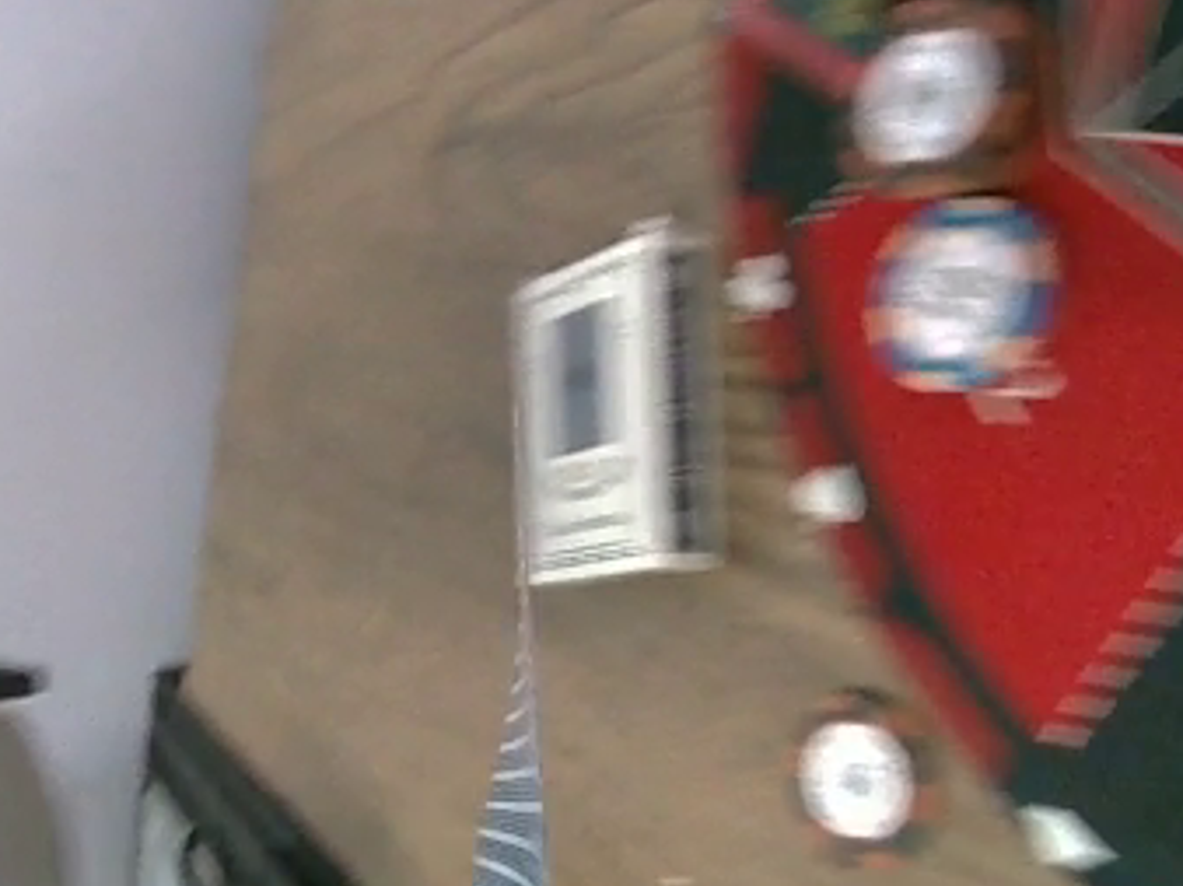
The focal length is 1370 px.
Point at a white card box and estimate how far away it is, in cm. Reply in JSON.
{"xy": [617, 355], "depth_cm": 36.6}
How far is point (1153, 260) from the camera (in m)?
0.250
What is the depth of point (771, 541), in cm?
34.0
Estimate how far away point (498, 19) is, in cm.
46.8
